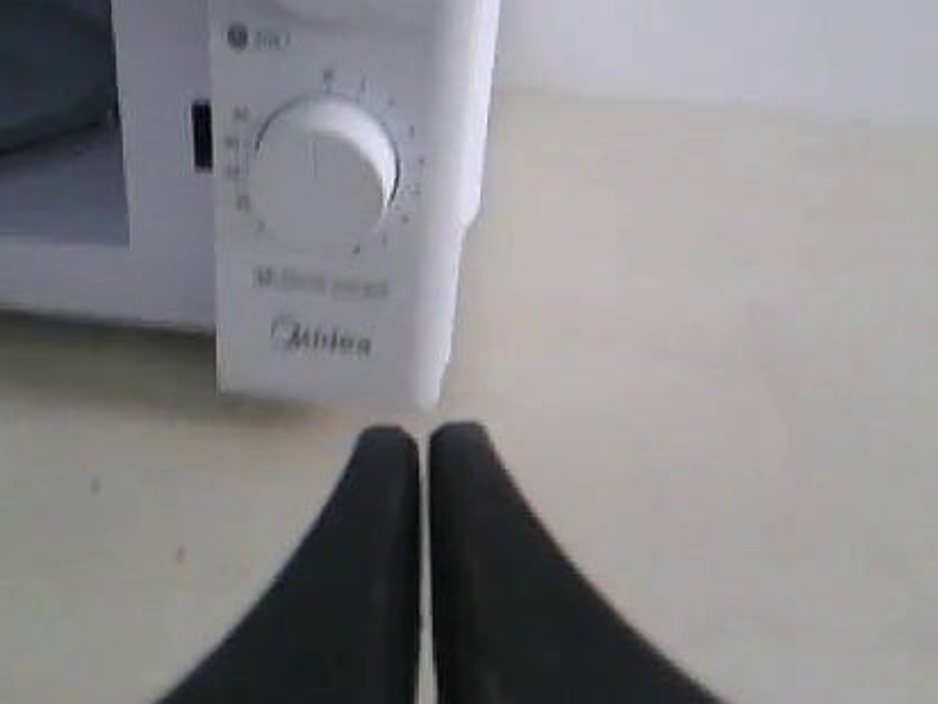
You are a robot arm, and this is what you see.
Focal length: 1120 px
How much do I need to move up or down, in my own frame, to center the gripper on the microwave located at [146, 1]?
Answer: 1.0 cm up
Which way is the microwave located at [146, 1], left or right of the gripper jaws?
[A] left
[B] right
Answer: [A] left
